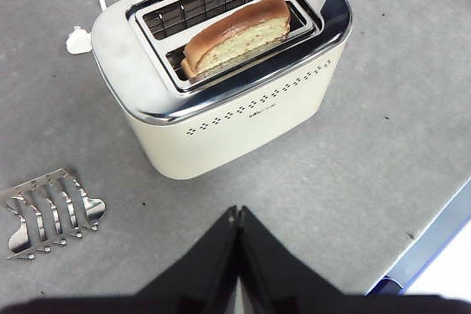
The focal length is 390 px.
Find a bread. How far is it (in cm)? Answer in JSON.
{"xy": [259, 26], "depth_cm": 34.8}
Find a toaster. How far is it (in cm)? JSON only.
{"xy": [195, 124], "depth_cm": 36.7}
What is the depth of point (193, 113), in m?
0.35
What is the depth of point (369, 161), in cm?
52.6
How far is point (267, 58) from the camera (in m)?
0.37
